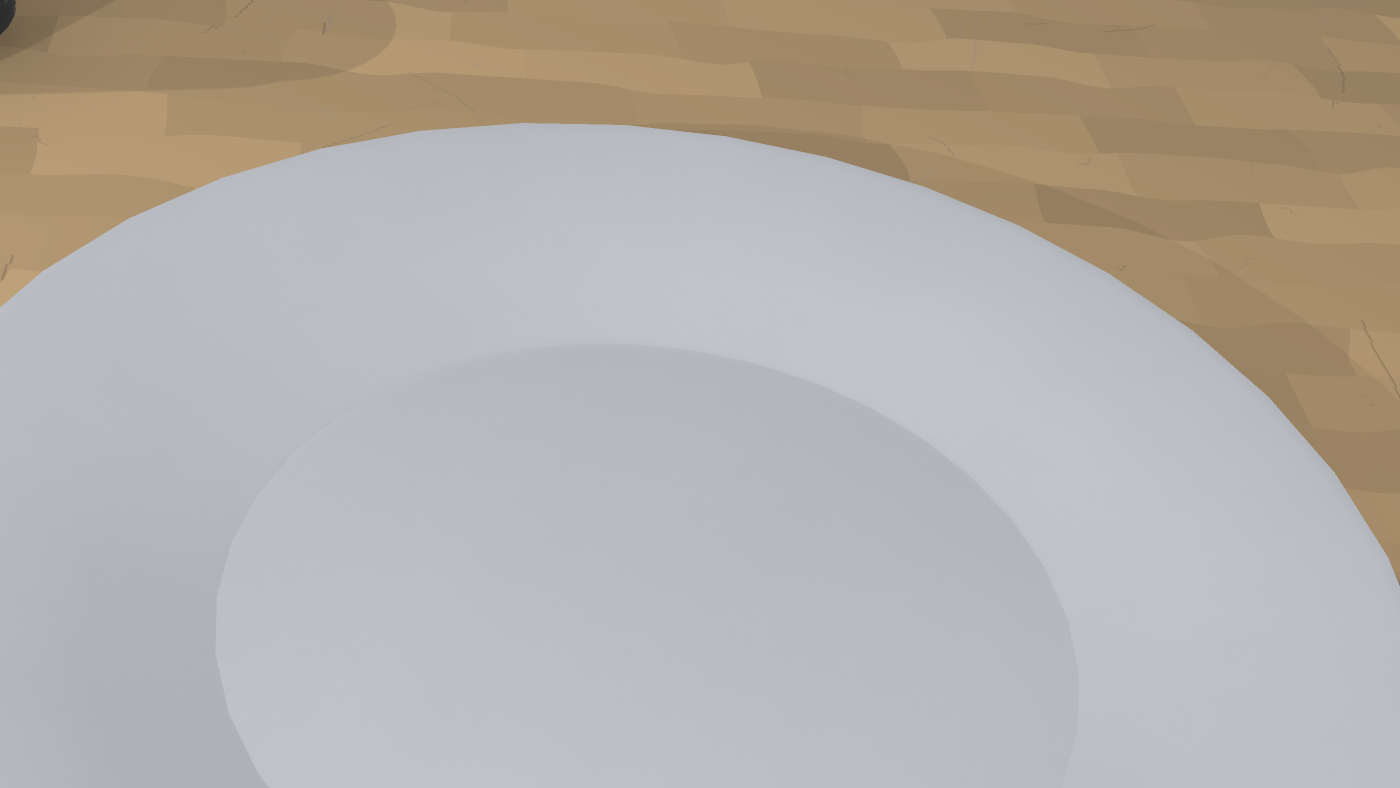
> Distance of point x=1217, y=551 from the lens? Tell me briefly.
Close to 0.344 meters.
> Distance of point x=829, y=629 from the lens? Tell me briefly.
Close to 0.330 meters.
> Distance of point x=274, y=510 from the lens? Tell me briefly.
Close to 0.335 meters.
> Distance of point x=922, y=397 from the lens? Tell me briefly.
Close to 0.379 meters.
